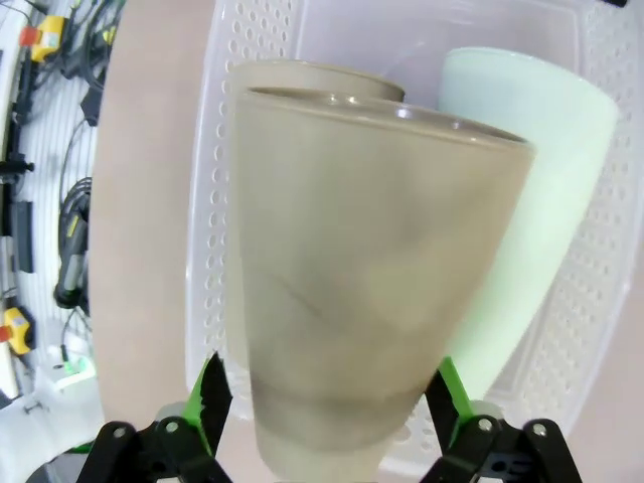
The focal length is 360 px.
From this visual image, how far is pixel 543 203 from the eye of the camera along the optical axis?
0.114 m

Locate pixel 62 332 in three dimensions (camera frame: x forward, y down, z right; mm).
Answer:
(558, 146, -496)

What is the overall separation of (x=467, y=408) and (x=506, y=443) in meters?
0.017

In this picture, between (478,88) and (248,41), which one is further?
(248,41)

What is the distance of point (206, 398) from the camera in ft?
0.349

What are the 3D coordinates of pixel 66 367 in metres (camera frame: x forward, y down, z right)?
(0.498, 0.193, -0.443)

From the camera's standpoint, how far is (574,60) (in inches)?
6.64

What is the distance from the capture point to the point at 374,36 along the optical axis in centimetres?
20.8

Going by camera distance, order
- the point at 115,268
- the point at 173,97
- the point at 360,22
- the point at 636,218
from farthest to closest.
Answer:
the point at 115,268 → the point at 173,97 → the point at 360,22 → the point at 636,218

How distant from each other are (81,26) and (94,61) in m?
0.088

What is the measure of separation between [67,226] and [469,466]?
61.2cm

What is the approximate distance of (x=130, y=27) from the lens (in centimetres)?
26.8

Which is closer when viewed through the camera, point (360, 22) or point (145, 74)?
point (360, 22)

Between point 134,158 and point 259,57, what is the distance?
15.8 cm

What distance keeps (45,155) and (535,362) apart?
79.3cm

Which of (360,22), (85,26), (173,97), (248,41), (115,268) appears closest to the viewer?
(248,41)

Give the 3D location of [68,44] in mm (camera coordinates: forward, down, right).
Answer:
(435, -360, -435)

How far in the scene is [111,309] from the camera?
315mm

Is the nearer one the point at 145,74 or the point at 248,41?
the point at 248,41

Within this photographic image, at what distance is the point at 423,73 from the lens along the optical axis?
0.664ft

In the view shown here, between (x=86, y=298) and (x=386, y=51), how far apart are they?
1.921 ft

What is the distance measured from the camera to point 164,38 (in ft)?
0.844

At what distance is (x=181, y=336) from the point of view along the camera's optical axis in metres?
0.288
